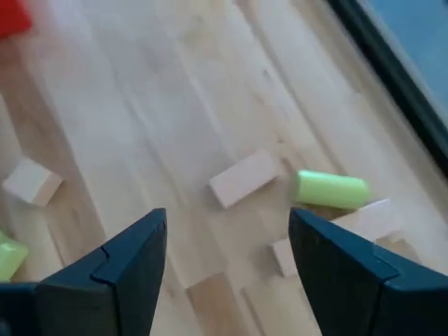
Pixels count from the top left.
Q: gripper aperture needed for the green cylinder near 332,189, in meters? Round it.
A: Probably around 0.03 meters.
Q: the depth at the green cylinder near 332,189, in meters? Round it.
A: It's 0.26 meters away.
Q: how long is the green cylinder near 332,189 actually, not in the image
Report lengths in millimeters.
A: around 65 millimeters
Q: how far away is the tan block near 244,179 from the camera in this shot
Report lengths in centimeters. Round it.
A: The camera is 28 centimeters from the tan block near 244,179.
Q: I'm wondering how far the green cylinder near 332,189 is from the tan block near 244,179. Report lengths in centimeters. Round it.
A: ~8 centimeters
